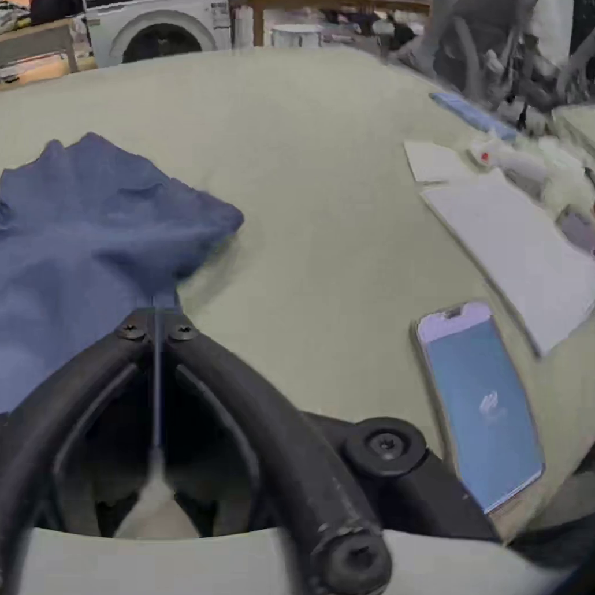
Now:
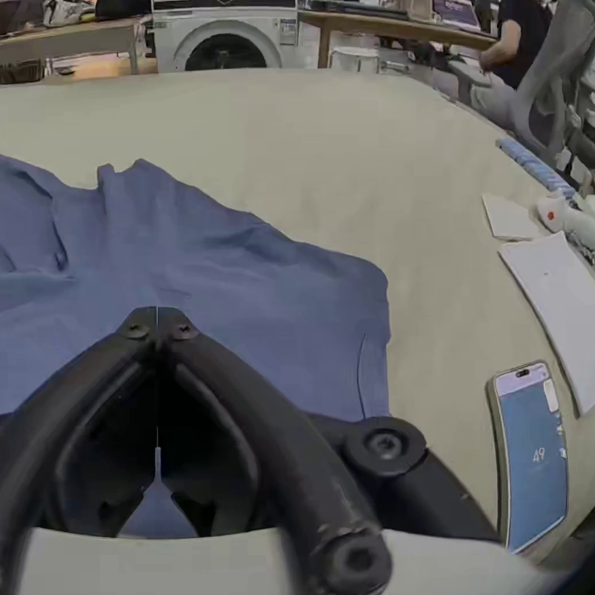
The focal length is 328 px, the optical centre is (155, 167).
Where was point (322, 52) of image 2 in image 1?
[257, 32]
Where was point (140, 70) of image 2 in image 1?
[79, 68]
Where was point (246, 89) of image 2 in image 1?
[178, 74]
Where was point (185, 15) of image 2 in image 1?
[117, 10]
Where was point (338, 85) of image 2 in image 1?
[270, 60]
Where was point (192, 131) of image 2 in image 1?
[118, 119]
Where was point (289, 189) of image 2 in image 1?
[204, 160]
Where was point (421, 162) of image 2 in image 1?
[345, 120]
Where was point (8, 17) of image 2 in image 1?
out of view
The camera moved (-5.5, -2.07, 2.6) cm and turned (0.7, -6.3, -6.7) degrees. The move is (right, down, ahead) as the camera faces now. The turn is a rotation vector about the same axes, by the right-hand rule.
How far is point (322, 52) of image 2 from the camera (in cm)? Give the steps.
Match in image 1: (257, 32)
Lens distortion: too large to triangulate
Estimated depth ≈ 121.9 cm
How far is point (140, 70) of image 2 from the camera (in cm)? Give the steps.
Match in image 1: (79, 68)
Lens distortion: small
With the camera's turn undone = (79, 68) rotated by (-0.7, 6.3, 6.7) degrees = (128, 68)
Disparity in x = 128 - 140 = -12 px
Pixels from centre = 128 - 155 = -27 px
Depth = (focal length × move right - pixels from centre × move ahead) / disparity = (328 × (-5.5) - (-27) × 2.6) / (-12) = (-1804 - (-70.2)) / (-12) = -1733.8 / (-12) = 144.5 cm
